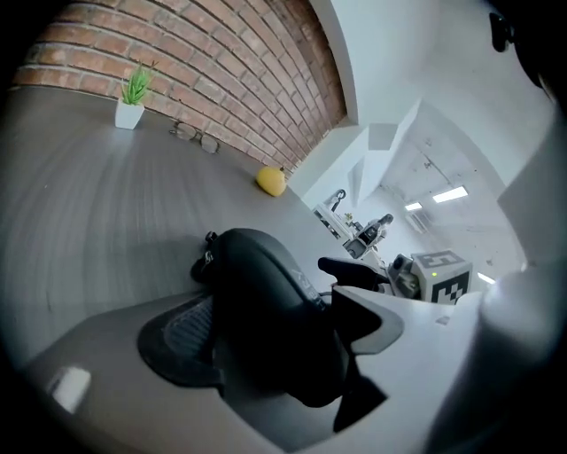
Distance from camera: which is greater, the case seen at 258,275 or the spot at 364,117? spot at 364,117
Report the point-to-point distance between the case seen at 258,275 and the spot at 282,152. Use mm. 834
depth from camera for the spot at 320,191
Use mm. 1111
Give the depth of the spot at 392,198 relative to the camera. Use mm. 3954
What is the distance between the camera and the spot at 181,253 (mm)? 103
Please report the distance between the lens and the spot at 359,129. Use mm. 754
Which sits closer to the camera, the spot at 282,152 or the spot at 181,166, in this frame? spot at 181,166
